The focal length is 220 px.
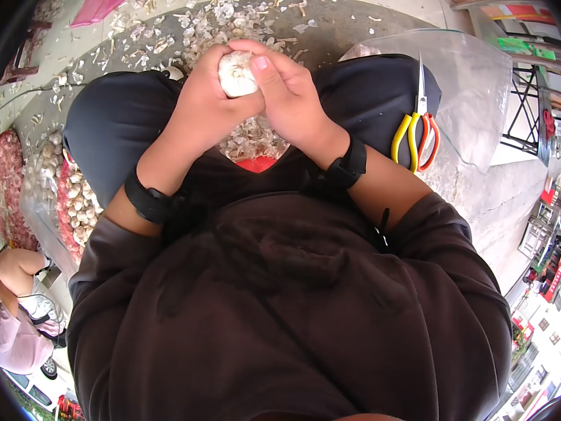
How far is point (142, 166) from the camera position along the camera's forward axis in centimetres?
18.9

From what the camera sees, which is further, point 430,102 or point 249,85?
point 430,102

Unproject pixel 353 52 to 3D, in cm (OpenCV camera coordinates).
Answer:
(20.6, -45.3, 47.0)

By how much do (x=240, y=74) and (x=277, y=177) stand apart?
0.618ft

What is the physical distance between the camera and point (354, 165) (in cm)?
22.4

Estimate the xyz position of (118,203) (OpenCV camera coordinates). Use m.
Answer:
(-0.180, -0.008, 0.189)

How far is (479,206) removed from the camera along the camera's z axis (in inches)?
42.94

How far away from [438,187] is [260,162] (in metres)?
0.937

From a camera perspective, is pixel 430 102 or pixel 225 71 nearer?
pixel 225 71

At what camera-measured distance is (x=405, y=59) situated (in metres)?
0.224

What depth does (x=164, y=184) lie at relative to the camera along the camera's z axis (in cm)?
20.4

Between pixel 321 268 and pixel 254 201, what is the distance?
0.445 feet

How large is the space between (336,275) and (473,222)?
1752 millimetres

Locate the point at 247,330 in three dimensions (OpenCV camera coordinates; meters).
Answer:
(-0.024, 0.083, 0.133)

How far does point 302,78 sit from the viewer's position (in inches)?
7.23

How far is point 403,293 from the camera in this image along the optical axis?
0.439 feet

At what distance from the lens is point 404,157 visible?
280 mm

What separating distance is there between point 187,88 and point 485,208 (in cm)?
193.8

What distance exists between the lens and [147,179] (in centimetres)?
19.2

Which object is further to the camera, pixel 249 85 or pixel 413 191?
pixel 413 191

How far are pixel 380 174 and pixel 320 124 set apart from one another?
9.6 centimetres
